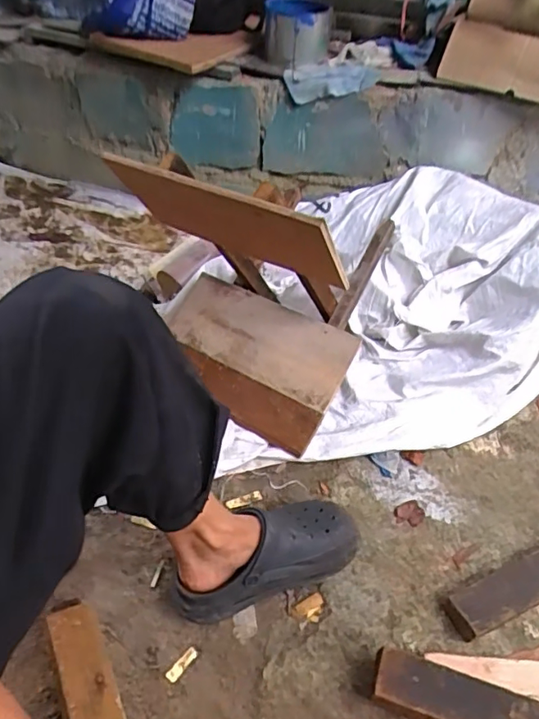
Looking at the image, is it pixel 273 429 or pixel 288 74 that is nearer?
pixel 273 429

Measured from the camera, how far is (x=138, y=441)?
0.46 metres

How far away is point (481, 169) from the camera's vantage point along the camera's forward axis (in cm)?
131.1

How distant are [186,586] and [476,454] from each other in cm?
54.4

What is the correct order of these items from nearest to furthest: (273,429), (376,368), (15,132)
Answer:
1. (273,429)
2. (376,368)
3. (15,132)

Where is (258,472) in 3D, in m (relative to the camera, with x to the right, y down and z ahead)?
(-0.019, 0.191, 0.917)

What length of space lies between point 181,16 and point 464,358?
1.13m

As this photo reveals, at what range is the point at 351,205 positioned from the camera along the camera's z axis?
129.5cm

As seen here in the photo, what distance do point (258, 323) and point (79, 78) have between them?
2.839 ft

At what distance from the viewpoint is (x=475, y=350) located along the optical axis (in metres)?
1.00

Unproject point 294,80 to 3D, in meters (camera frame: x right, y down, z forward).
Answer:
(0.059, -0.654, 1.266)

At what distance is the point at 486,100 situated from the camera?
3.997 feet

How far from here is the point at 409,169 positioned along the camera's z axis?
1.27 m

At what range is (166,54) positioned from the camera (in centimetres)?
123.2

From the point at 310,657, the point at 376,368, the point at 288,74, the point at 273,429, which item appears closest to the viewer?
the point at 310,657

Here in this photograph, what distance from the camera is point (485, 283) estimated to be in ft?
3.54

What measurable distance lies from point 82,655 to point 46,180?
134.0 cm

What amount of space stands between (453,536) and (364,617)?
194 millimetres

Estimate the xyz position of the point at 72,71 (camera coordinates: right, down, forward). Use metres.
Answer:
(-0.500, -0.731, 1.370)

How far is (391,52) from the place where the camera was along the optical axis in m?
1.35

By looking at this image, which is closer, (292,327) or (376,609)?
(376,609)

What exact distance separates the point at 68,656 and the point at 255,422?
0.45 meters

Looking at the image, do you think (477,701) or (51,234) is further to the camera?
(51,234)
